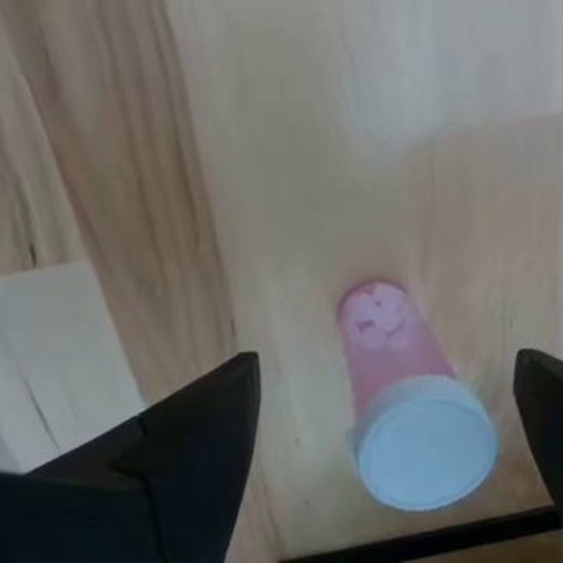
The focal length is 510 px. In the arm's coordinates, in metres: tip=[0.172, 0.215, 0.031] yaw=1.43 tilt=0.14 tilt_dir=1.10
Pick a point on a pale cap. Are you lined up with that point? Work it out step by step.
Pale cap: pixel (426, 454)
Going straight down, the gripper lands at: (387, 374)
Gap right in the picture ≈ 0.001 m
Gap up in the picture ≈ -0.001 m
Picture right, in the arm's axes = (cos(yaw), sin(yaw)) = (cos(1.43), sin(1.43)) = (0.140, 0.990)
Picture up, in the arm's axes = (-sin(yaw), cos(yaw)) = (-0.990, 0.140)
Move = gap right * picture right + gap up * picture up = 0.001 * (0.140, 0.990) + (-0.001) * (-0.990, 0.140) = (0.001, 0.001) m
Target = tip + move = (0.172, 0.215) + (0.001, 0.001) = (0.173, 0.216) m
Length of the move = sqrt(0.001^2 + 0.001^2) = 0.001 m
Lined up (within 0.02 m)? 0.001 < 0.02, so yes
